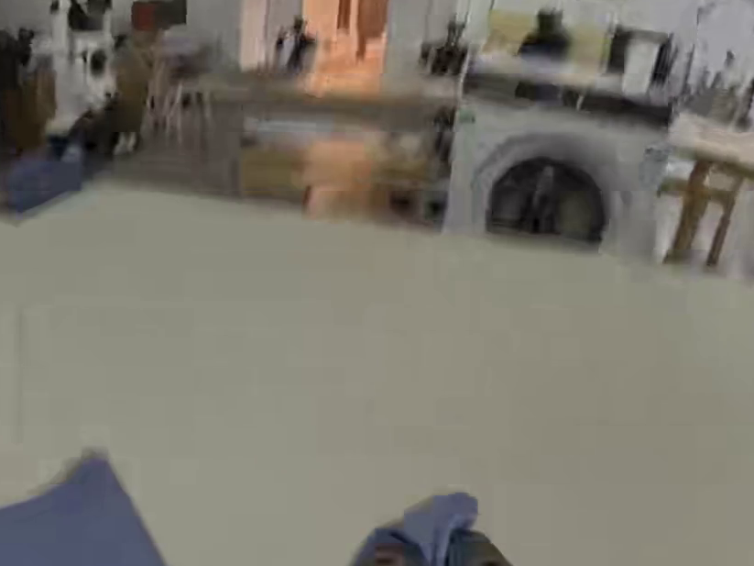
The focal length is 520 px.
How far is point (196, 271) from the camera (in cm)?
73.9
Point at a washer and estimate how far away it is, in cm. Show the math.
Location: (564, 173)
Edge pixels: (451, 161), (658, 191)
Size in the image = sqrt((658 - 451)^2 + (191 - 161)^2) = 209 px
Real size ≈ 58.3 cm
Depth = focal length * real size / size in the image = 520 * 58.3 / 209 = 145.1 cm
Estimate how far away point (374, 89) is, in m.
1.531
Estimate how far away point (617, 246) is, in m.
1.435
